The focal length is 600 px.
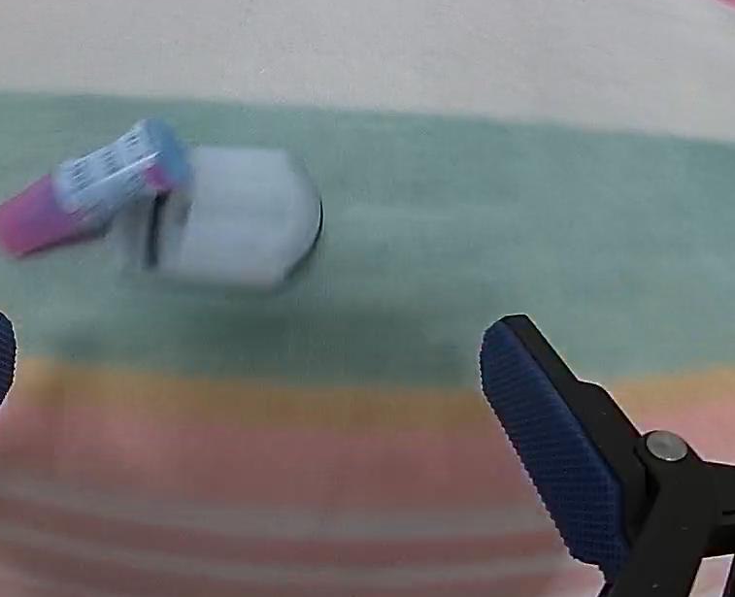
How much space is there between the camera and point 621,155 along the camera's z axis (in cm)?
18.6

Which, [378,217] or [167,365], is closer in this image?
[167,365]

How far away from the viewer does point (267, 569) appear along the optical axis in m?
0.135

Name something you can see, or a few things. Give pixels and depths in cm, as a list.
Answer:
- white case (242, 222): 15.3 cm
- pink-capped tube (86, 198): 13.2 cm

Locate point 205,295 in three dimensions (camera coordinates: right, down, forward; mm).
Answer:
(-42, 0, 152)

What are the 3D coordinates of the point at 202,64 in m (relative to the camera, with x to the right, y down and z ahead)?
(-0.051, -0.073, 0.172)

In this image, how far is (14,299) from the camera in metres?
0.142

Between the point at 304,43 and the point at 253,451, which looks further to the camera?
the point at 304,43

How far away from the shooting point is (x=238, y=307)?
0.152m

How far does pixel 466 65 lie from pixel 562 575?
0.523 feet

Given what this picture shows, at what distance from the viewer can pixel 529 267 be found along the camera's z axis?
0.169 m

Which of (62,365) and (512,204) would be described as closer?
(62,365)

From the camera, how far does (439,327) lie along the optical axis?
16.0 cm

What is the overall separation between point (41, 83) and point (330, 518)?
0.512ft

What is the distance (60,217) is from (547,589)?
6.34 inches

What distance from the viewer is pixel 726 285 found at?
0.584ft

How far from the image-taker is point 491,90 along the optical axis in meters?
0.185

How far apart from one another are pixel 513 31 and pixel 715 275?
0.112 meters
